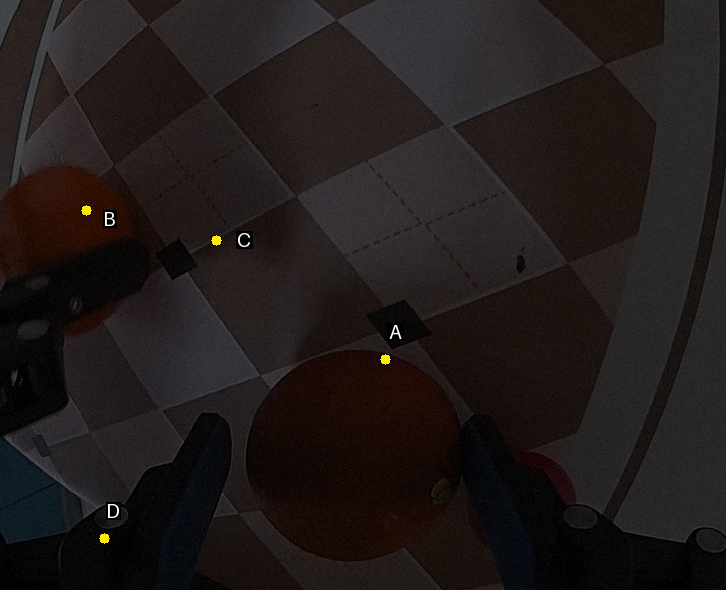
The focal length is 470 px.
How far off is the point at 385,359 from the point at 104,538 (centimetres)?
approx. 7.5 cm
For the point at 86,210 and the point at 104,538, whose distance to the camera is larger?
the point at 86,210
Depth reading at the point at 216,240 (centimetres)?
approx. 15.6 cm
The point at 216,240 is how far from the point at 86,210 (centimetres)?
approx. 4.6 cm
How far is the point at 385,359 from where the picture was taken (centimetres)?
approx. 11.6 cm
